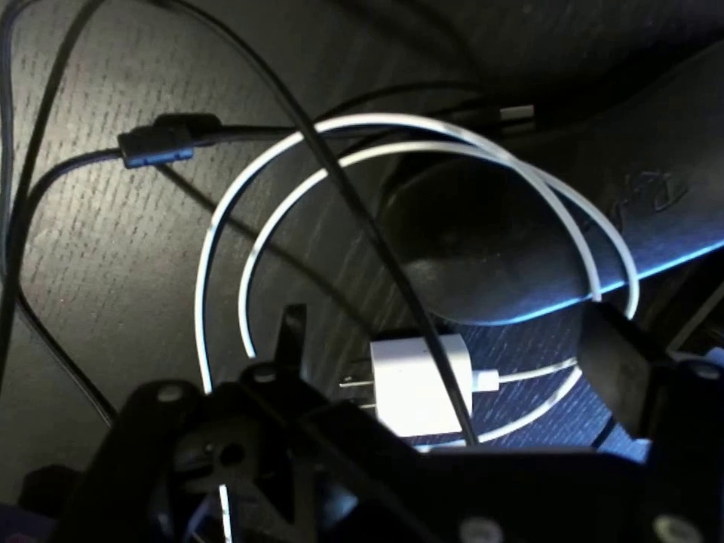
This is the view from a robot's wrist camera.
How far off is the white charger at (422, 385) from whoever took this picture, in centimetres?
24.2 cm.
the small dark connector at (163, 141) further than 41 cm from cam
Yes or no?
No.
How far does the spot at (76, 271) lie from the point of view of this shot, in centimetres?
24.1 cm.
Tell me the distance between the camera and the spot at (613, 253). Report lengths in centimetres.
Somewhere near 19.9 cm.
I'd like the distance from the camera to the spot at (142, 415). Report lengths in centimetres.
Approximately 10.2 cm.
Tell me the distance from the viewpoint to the spot at (136, 305). Report lengths in centimetres.
The spot at (136, 305) sits about 24.9 cm away.
